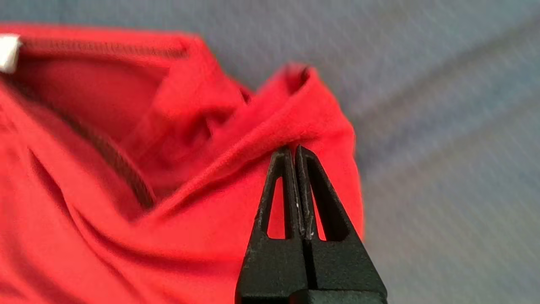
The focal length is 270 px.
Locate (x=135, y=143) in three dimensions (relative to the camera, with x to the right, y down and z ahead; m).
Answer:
(-0.077, -0.005, 0.154)

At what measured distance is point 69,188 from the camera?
0.441 feet

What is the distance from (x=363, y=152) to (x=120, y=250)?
14.7 centimetres

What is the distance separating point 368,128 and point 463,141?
2.26 inches

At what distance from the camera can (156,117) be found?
0.481ft

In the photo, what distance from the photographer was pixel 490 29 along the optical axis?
15.2 centimetres

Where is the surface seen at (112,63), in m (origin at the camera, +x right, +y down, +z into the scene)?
(-0.089, -0.050, 0.151)

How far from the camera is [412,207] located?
171 millimetres

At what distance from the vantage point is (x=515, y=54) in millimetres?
153

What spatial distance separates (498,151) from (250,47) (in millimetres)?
162

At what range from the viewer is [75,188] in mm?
134

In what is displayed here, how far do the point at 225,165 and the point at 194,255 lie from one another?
0.166ft

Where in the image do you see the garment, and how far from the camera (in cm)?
[127, 169], 14.7 cm

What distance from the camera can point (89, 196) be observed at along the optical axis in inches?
5.28

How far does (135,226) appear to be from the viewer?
0.135 m
